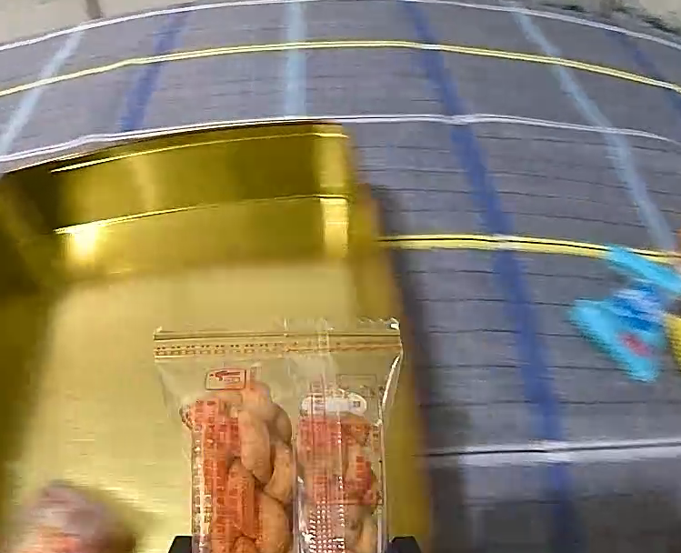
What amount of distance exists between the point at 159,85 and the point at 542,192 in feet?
0.87

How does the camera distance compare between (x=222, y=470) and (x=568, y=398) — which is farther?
(x=568, y=398)

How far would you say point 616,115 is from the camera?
14.26 inches

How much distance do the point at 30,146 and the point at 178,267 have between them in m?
0.18

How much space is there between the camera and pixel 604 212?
29.0 centimetres

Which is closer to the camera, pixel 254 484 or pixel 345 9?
pixel 254 484

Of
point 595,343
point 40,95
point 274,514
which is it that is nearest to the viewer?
point 274,514

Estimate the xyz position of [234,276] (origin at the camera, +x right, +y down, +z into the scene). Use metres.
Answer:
(-0.048, -0.001, 0.255)

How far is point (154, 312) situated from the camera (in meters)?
0.24

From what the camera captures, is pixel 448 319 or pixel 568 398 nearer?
pixel 568 398

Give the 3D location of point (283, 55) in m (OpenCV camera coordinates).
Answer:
(-0.039, -0.169, 0.399)

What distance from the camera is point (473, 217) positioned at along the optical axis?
0.919 feet

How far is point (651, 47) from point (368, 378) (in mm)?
525

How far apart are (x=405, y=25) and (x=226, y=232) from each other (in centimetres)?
27.8

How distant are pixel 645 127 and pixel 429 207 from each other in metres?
0.20

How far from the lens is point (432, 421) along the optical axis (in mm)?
206

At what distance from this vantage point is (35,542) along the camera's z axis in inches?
5.84

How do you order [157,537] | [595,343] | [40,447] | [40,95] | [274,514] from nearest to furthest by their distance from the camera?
[274,514] < [157,537] < [40,447] < [595,343] < [40,95]

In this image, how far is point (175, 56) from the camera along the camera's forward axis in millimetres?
407

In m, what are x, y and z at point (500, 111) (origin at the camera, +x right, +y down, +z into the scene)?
(0.104, -0.112, 0.350)

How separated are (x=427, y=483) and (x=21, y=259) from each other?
22.3cm

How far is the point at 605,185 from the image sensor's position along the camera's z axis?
0.31 m

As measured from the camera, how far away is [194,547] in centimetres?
9.7
